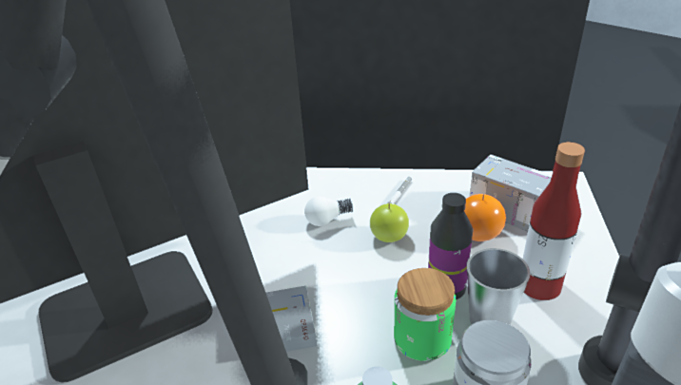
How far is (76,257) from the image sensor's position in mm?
720

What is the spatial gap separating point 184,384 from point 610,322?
51.3 cm

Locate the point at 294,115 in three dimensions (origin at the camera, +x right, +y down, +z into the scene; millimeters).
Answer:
(-64, -107, 782)

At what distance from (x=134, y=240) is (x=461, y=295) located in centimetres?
45.9

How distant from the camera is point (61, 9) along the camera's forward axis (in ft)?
1.270

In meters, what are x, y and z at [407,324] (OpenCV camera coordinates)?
(0.081, 0.160, 0.679)

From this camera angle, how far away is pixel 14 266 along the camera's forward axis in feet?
2.245

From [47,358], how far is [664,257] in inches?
29.39

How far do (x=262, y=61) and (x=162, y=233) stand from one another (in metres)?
0.272

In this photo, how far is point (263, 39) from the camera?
0.703 metres

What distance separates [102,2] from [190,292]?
1.884 feet

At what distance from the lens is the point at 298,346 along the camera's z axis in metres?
0.734

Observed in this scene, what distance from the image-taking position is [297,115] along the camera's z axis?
785mm

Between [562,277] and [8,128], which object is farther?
[562,277]

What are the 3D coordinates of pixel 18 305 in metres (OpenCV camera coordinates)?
(-0.478, 0.168, 0.828)

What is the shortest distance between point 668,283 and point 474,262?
0.483 meters

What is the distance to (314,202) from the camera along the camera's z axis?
0.918 m

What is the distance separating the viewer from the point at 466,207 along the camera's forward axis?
0.865 meters

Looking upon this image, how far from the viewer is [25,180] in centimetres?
63.9
